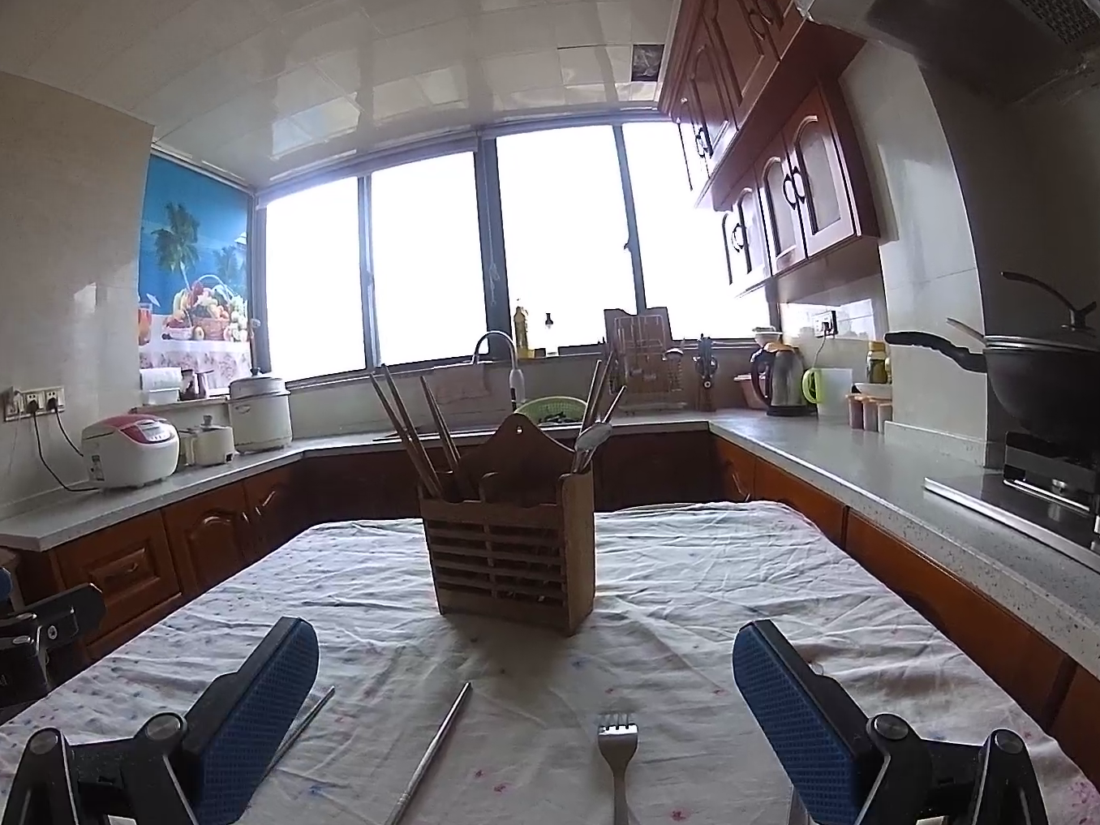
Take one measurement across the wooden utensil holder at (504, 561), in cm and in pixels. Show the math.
Real span ≈ 15.8 cm
Edge pixels: (432, 572), (594, 551)
Span in pixels = √((594 - 432)² + (572 - 551)²) = 163 px
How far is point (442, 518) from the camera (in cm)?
45.8
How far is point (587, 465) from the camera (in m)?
0.448
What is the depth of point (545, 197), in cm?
218.0
